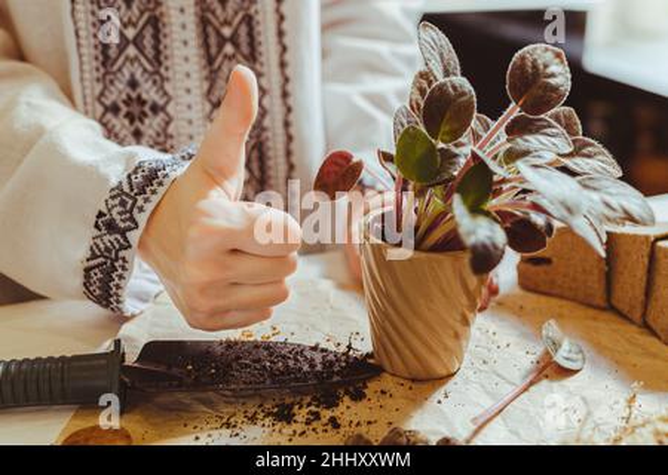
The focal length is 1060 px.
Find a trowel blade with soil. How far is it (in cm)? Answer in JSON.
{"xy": [244, 368], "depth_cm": 58.1}
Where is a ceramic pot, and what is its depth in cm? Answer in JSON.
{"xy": [419, 309], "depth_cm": 56.4}
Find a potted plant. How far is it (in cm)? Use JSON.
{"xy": [472, 198], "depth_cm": 50.5}
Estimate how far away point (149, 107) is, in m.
0.781
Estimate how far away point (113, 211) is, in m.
0.615
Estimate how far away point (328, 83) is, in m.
0.867
